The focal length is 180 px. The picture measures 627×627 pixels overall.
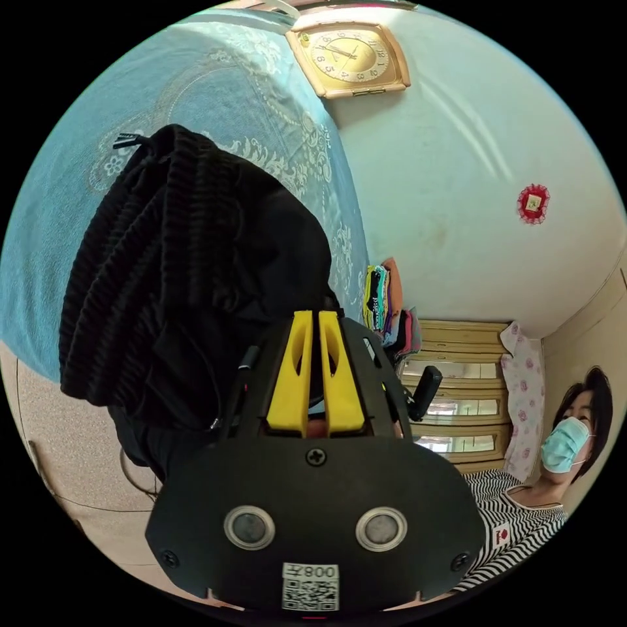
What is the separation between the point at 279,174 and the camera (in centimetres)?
28.6

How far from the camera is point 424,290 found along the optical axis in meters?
1.48

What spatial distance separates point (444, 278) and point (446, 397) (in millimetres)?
1310

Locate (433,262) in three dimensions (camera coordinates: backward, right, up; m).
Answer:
(-1.159, 0.868, 0.417)

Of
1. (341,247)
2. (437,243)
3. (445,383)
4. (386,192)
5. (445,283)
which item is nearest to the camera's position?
(341,247)

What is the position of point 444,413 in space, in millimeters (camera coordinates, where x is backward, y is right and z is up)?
(-1598, 1446, -1063)

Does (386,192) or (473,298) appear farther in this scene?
(473,298)

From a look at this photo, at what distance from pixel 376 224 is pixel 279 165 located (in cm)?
90.7

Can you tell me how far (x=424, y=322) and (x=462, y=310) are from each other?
0.46 metres

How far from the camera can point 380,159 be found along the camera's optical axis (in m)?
0.65

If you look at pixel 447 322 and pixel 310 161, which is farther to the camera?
pixel 447 322

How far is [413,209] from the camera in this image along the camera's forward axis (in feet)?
2.79

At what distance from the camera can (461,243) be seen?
0.93m

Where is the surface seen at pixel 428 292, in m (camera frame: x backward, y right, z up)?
(-1.477, 1.018, 0.241)

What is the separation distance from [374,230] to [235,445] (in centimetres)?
124.8

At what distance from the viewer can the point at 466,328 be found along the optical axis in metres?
1.72

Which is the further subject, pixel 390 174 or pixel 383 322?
pixel 383 322

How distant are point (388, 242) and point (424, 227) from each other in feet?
0.86

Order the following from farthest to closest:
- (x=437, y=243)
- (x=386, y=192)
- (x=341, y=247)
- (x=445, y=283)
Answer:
(x=445, y=283), (x=437, y=243), (x=386, y=192), (x=341, y=247)

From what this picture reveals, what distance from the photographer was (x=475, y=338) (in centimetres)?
164.8

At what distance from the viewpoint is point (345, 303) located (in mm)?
751

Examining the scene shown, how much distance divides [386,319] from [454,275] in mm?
723

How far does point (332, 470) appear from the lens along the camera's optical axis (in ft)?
0.14
